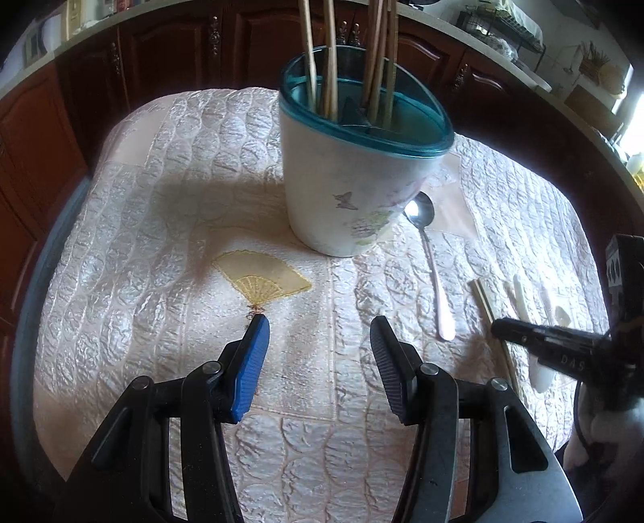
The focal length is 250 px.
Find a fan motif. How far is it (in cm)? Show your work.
Location: (261, 278)
Endpoints: (241, 294), (277, 258)
Apparent size = sqrt((277 - 241)**2 + (294 - 258)**2) = 51 px
Physical size ~ 3.9 cm
Depth = focal length * physical size / apparent size = 250 * 3.9 / 51 = 19.1 cm
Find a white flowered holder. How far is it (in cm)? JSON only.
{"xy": [354, 193], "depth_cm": 13.7}
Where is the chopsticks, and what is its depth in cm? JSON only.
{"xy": [485, 300], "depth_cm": 20.8}
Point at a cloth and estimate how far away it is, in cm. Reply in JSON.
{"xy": [161, 241], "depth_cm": 18.0}
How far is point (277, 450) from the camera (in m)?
0.118
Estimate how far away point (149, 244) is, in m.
0.176
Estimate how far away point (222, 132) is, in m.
0.234
